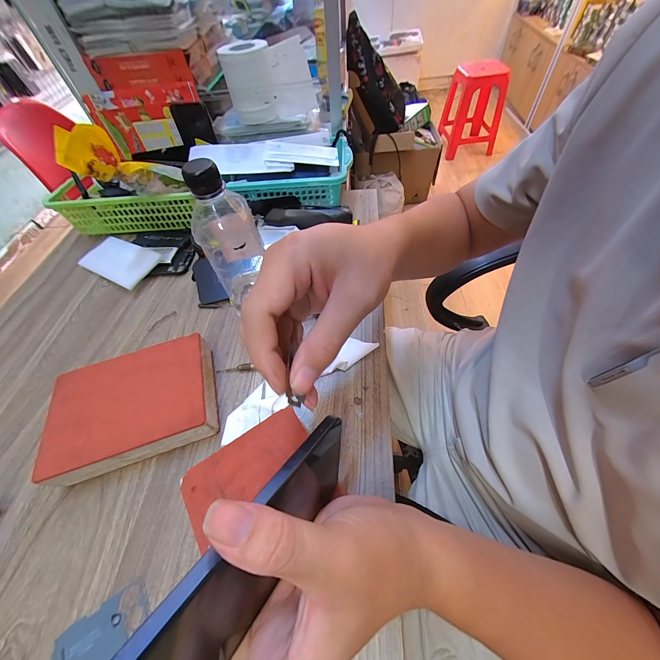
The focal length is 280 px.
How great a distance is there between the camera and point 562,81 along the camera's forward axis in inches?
66.11

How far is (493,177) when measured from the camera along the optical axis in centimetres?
30.5

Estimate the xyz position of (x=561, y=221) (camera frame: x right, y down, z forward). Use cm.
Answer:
(20.0, -9.4, 24.4)

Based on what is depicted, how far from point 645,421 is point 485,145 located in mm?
2262

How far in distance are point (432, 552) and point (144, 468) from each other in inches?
11.06

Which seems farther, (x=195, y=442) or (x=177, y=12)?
(x=177, y=12)

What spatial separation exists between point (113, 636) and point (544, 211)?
1.652 feet

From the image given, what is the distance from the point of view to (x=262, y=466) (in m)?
0.248

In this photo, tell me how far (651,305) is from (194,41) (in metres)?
0.697

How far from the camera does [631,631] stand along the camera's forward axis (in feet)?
0.655

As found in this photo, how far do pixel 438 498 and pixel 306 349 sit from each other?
358 millimetres

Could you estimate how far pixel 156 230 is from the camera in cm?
51.0

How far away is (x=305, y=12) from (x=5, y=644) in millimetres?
1780

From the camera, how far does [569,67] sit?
5.305 ft

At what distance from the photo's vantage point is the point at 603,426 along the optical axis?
0.221 meters

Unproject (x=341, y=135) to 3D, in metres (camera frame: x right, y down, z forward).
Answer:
(0.021, -0.359, 0.523)

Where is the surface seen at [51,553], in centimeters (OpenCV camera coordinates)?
(-25.4, 20.4, 25.8)

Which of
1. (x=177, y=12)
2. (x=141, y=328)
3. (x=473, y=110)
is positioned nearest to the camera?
(x=141, y=328)

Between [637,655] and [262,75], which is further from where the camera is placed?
[262,75]

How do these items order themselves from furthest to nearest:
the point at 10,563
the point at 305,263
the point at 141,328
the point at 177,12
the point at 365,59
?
the point at 365,59, the point at 177,12, the point at 141,328, the point at 10,563, the point at 305,263

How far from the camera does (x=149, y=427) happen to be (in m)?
0.275

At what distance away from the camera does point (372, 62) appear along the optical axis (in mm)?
1171

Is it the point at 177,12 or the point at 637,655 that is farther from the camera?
the point at 177,12
